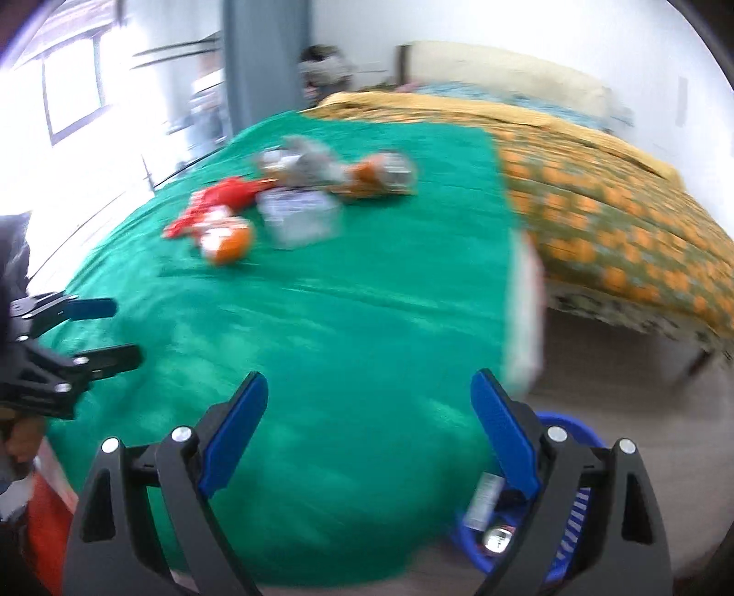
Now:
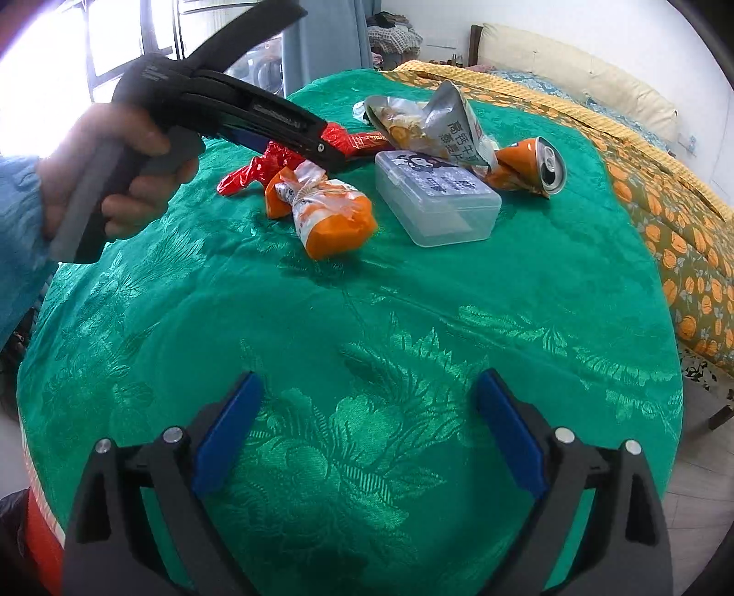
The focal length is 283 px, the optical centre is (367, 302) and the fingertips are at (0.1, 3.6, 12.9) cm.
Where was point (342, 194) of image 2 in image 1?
[228, 226]
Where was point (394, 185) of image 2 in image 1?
[268, 213]
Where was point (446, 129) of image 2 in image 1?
[298, 167]
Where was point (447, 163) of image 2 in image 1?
[310, 189]
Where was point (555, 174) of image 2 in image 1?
[411, 174]
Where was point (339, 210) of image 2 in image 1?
[227, 236]
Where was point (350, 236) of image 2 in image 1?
[231, 251]
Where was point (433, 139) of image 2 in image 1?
[296, 175]
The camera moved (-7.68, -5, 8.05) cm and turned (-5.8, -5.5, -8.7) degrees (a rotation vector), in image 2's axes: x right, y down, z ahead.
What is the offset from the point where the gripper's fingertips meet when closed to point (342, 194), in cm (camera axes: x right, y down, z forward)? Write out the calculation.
Same point in image 1: (228, 226)
Lens distortion: too large to triangulate
Estimated depth ≈ 14.3 cm
Right of the camera ≈ -1.3 cm
Down from the camera ≈ -5.8 cm
Offset = (right, down, depth) - fingertips = (-1.3, -5.8, 14.3) - (0.1, 3.6, 12.9) = (-1.4, -9.4, 1.4) cm
If I closed now, would that point be between the fingertips? no
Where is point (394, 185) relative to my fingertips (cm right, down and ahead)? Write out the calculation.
Same point in image 1: (268, 213)
Lens distortion: too large to triangulate
Estimated depth ≈ 17.1 cm
Right of the camera ≈ 1.8 cm
Down from the camera ≈ -7.6 cm
Offset = (right, down, depth) - fingertips = (1.8, -7.6, 17.1) - (0.1, 3.6, 12.9) = (1.7, -11.2, 4.2) cm
If I closed now, would that point be between the fingertips? no
